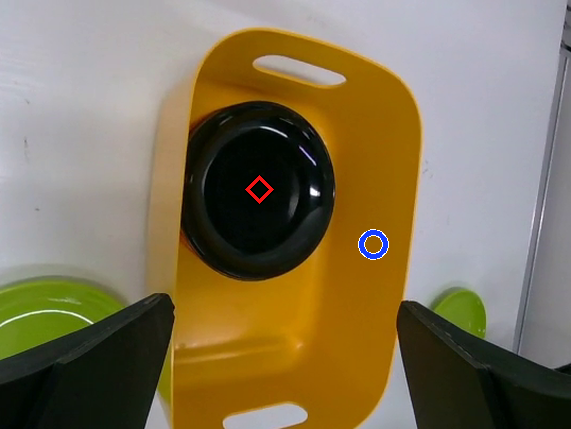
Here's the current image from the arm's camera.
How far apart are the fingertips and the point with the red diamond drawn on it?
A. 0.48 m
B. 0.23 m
B
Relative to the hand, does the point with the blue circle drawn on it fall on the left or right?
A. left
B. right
B
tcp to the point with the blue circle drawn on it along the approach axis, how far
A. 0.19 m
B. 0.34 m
A
